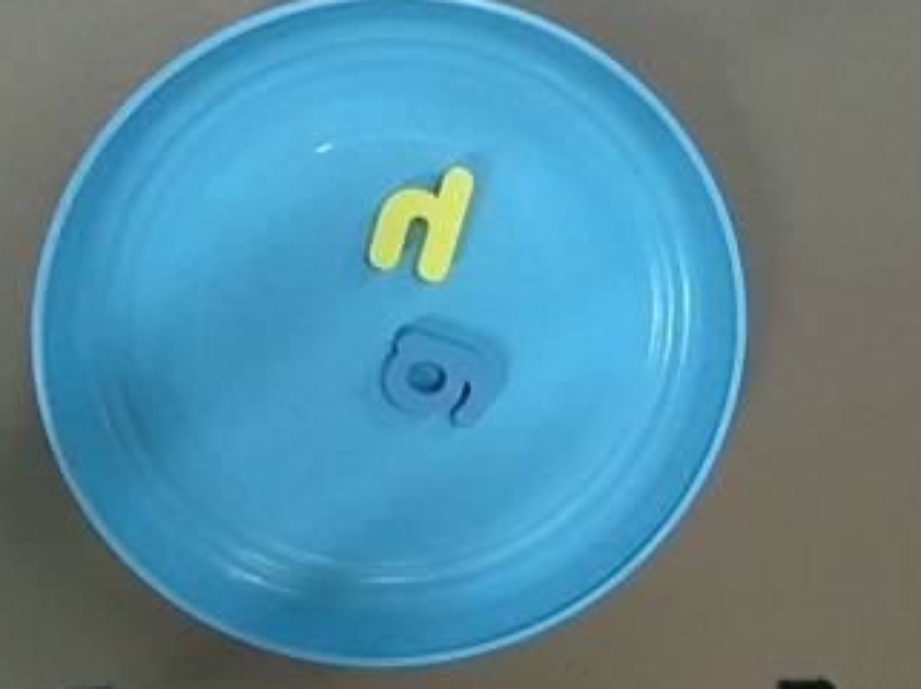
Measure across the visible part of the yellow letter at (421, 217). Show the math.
True size: about 2.4 cm
Opposite edges: (382, 205), (464, 231)
Size in the image = sqrt((464 - 382)^2 + (231 - 205)^2) = 86 px
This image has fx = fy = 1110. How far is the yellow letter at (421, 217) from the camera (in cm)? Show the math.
Depth = focal length * true size / size in the image = 1110 * 2.4 / 86 = 31.0 cm
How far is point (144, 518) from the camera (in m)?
0.32
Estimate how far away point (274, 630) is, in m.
0.33
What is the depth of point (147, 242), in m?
0.31
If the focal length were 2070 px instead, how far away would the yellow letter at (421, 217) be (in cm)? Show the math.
Depth = focal length * true size / size in the image = 2070 * 2.4 / 86 = 57.8 cm
